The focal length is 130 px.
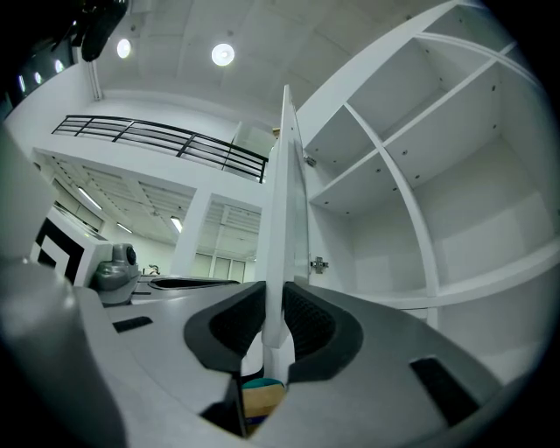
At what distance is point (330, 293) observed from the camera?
0.270 feet

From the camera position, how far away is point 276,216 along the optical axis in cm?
12.3

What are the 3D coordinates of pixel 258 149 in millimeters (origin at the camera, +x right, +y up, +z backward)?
(-481, 1813, -3154)

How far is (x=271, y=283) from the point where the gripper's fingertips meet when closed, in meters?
0.002

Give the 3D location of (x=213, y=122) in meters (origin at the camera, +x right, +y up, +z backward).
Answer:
(-1.567, 2.364, -2.624)

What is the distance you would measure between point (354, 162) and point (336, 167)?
4.35 inches

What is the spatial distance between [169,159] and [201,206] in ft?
3.21

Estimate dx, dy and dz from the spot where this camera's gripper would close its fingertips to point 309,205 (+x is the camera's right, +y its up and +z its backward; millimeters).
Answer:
(117, 103, -341)

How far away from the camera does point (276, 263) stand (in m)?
0.11

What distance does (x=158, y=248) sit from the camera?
145.07 inches

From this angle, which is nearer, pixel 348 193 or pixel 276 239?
pixel 276 239

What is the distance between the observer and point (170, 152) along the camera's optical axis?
182.7 centimetres

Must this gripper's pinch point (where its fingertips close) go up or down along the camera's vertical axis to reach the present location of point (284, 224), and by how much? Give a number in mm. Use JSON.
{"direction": "up", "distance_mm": 49}

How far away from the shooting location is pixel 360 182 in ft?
1.12

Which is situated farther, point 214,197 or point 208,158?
point 208,158

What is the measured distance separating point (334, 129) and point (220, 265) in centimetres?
656.4

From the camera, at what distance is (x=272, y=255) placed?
4.49 inches

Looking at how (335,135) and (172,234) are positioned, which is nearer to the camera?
(335,135)

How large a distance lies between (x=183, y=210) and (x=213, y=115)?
2.50 m

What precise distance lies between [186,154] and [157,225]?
289.5cm

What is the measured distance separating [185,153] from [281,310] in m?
2.70

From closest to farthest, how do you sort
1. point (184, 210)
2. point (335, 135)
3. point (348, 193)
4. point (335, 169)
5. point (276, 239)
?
point (276, 239)
point (348, 193)
point (335, 135)
point (335, 169)
point (184, 210)

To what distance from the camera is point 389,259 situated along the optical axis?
0.35 m

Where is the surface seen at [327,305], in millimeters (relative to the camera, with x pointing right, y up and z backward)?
(29, -50, -67)

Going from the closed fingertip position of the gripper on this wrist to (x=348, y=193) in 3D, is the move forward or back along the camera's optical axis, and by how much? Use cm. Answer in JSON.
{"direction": "forward", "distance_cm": 28.8}

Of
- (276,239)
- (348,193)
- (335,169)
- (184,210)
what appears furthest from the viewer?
(184,210)

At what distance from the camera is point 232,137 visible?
275.6cm
